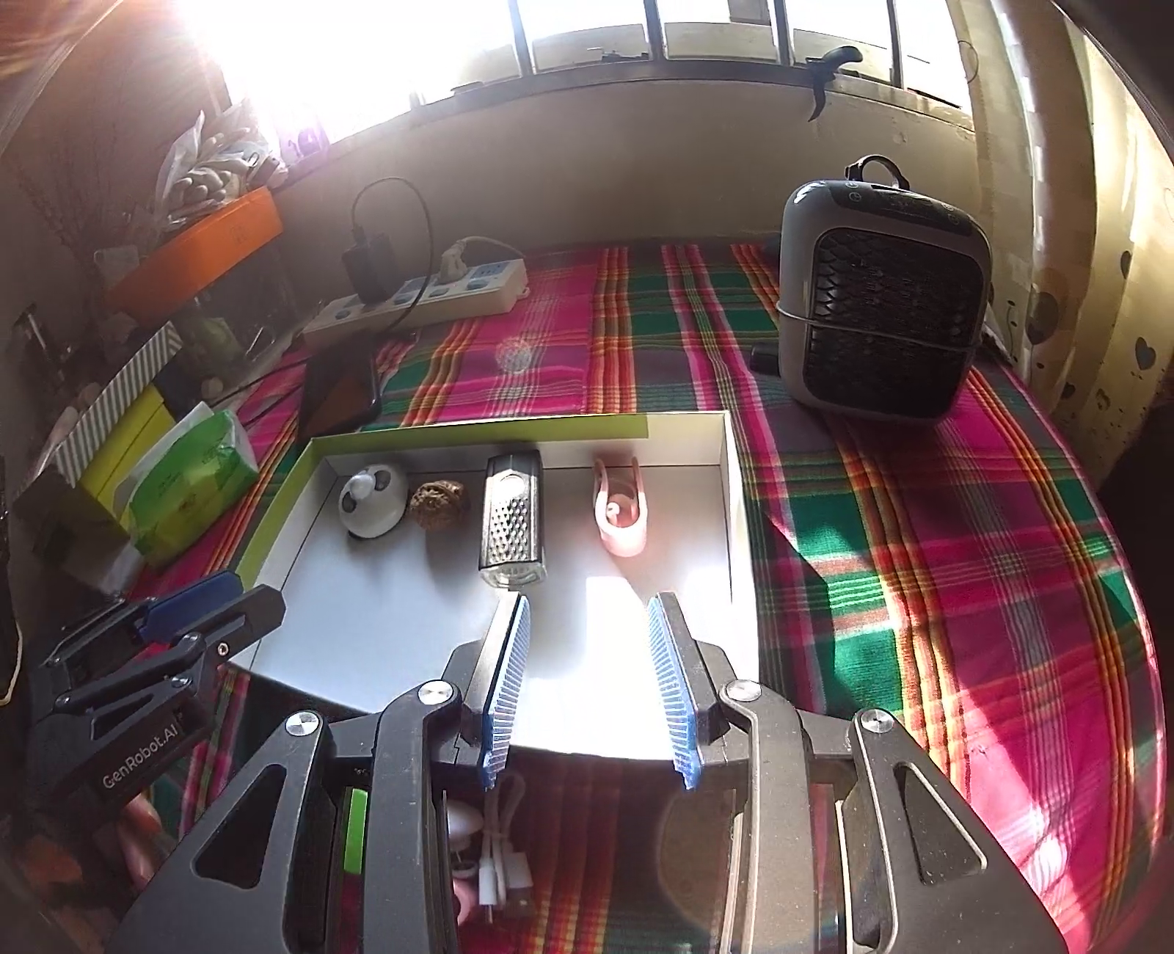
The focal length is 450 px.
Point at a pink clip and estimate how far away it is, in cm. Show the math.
Position in the image: (621, 508)
Edge pixels: (593, 507), (646, 507)
Size in pixels = 646 − 593 = 53 px
Real size ≈ 2.2 cm
Distance = focal length × real size ÷ size in pixels = 450 × 2.2 ÷ 53 = 18.7 cm
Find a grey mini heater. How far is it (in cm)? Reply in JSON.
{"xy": [882, 269], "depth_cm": 15.7}
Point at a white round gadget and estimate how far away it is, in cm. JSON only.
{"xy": [373, 501], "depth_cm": 22.0}
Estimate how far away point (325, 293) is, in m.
0.523
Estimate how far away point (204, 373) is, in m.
0.418
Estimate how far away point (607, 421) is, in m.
0.207
